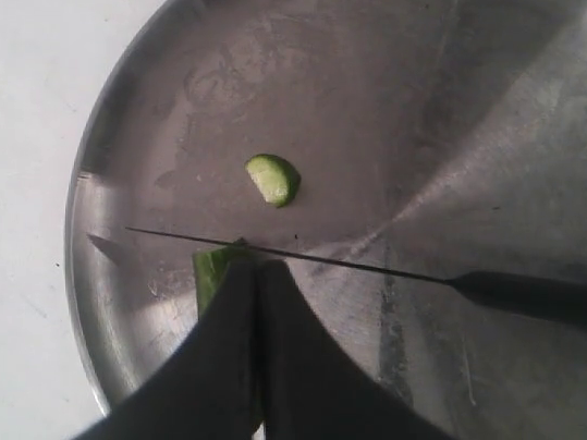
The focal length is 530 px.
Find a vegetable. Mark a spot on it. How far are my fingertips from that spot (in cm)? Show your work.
Where the fingertips would meet: pixel (257, 299), depth ≈ 12.0 cm
Vegetable: pixel (274, 175), depth ≈ 21.8 cm
Forward = object depth - fingertip depth = 21.8 - 12.0 = 9.8 cm
Right of the fingertips ≈ 0.8 cm
Down from the fingertips ≈ -2.4 cm
Distance = √(forward² + right² + down²) = √(9.8² + 0.8² + (-2.4)²) = 10.1 cm
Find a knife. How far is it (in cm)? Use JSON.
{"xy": [560, 301], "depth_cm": 19.5}
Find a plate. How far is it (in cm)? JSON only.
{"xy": [415, 60], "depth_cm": 22.1}
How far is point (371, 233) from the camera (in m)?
0.212
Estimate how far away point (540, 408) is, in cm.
19.1
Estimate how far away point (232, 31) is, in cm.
23.5
